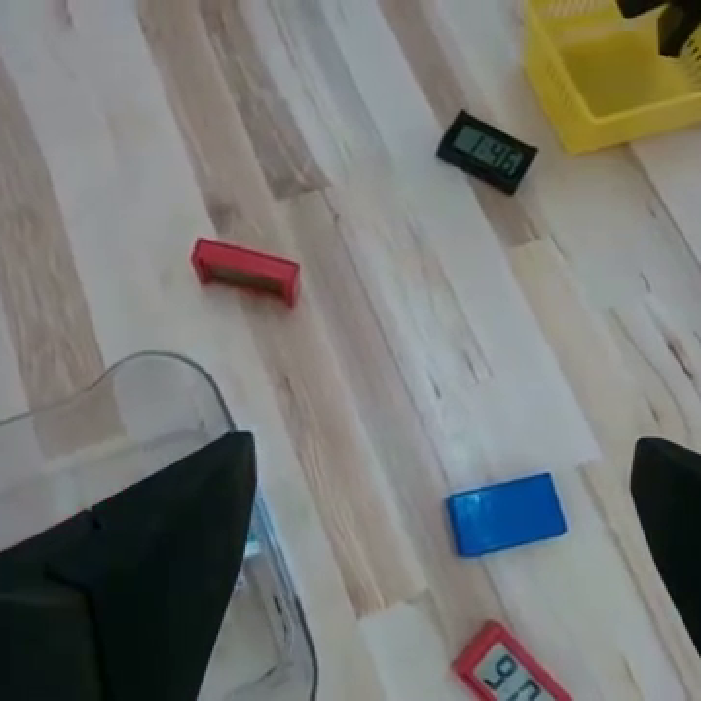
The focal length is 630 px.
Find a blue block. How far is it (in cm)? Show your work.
Location: (507, 515)
Edge pixels: (453, 528), (559, 502)
Span in pixels = √((559 − 453)² + (528 − 502)²) = 109 px
Real span ≈ 6.3 cm
Distance = focal length × real span / span in pixels = 630 × 6.3 / 109 = 36.4 cm
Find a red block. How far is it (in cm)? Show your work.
Location: (263, 273)
Edge pixels: (191, 256), (298, 285)
Span in pixels = √((298 − 191)² + (285 − 256)²) = 111 px
Real span ≈ 6.5 cm
Distance = focal length × real span / span in pixels = 630 × 6.5 / 111 = 36.9 cm
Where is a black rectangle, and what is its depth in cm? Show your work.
Location: (479, 148)
Edge pixels: (446, 132), (524, 172)
Span in pixels = √((524 − 446)² + (172 − 132)²) = 88 px
Real span ≈ 6.1 cm
Distance = focal length × real span / span in pixels = 630 × 6.1 / 88 = 43.7 cm
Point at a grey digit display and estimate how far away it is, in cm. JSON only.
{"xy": [501, 672], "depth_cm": 33.5}
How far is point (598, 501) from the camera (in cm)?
38.4
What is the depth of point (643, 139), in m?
0.47
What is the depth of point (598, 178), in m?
0.46
